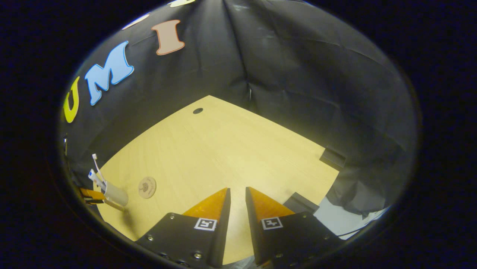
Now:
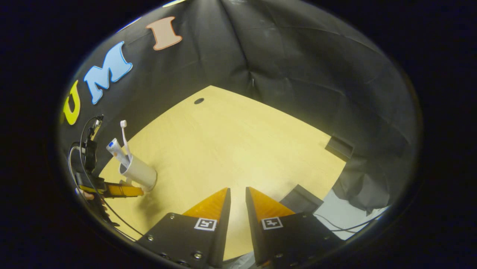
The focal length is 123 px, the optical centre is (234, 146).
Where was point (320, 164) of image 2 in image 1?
[314, 173]
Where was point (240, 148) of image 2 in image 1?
[239, 158]
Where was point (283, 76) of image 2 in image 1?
[280, 88]
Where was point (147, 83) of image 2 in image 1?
[147, 89]
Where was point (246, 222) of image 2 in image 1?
[245, 224]
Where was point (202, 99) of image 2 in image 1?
[201, 109]
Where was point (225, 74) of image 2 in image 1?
[224, 84]
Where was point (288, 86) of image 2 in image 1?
[284, 99]
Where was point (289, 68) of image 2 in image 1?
[286, 81]
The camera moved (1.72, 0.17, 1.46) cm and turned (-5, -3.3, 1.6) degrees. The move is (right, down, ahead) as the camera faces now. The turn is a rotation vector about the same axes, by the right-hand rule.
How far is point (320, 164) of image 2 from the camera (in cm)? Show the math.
Same point in image 1: (314, 173)
Lens distortion: too large to triangulate
Depth by eye ≈ 22.4 cm
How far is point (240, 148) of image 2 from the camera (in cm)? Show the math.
Same point in image 1: (239, 158)
Lens distortion: small
Corrected for the turn = (239, 158) rotated by (5, 3.3, -1.6) degrees = (246, 147)
Parallax in x = 246 - 240 = 6 px, too small to triangulate
Depth by eye ≈ 31.3 cm
